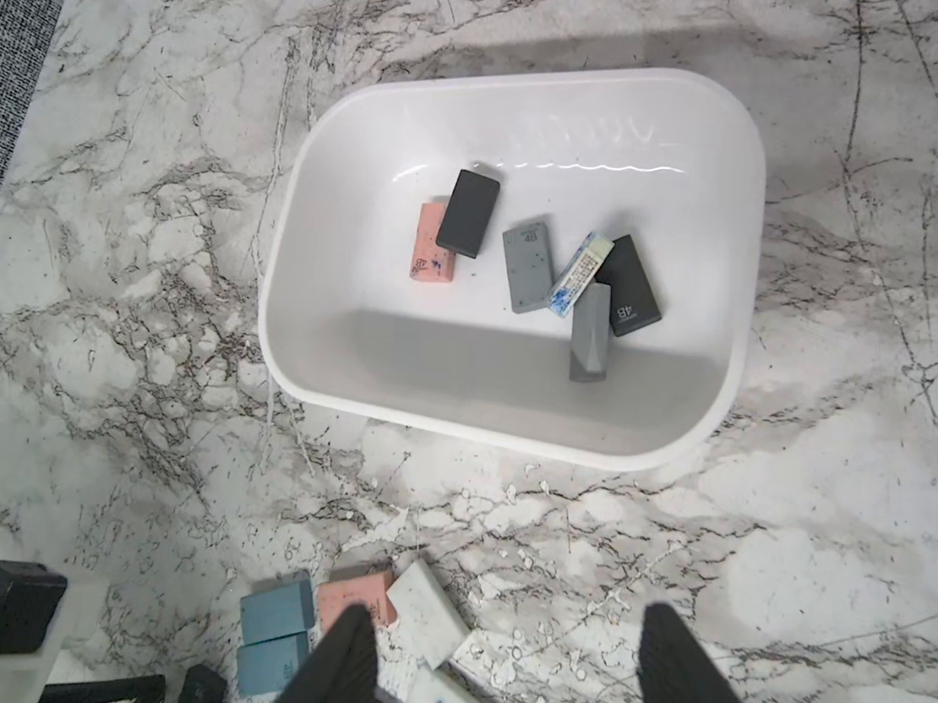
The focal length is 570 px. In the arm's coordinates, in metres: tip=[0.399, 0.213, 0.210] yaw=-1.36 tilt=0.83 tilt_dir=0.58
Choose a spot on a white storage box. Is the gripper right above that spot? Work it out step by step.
White storage box: pixel (491, 382)
Where the gripper would land: (661, 556)
Offset right in the picture ≈ -0.088 m
Offset up in the picture ≈ 0.083 m
Picture right, in the arm's axes = (cos(yaw), sin(yaw)) = (cos(-1.36), sin(-1.36)) = (0.209, -0.978)
Picture up, in the arm's axes = (-sin(yaw), cos(yaw)) = (0.978, 0.209)
Move = offset right × picture right + offset up × picture up = -0.088 × (0.209, -0.978) + 0.083 × (0.978, 0.209) = (0.063, 0.103) m
Goal = tip + move = (0.399, 0.213) + (0.063, 0.103) = (0.462, 0.316) m
Distance to move = √(0.063² + 0.103²) = 0.121 m
Lined up (within 0.02 m)? 0.121 ≥ 0.02, so no
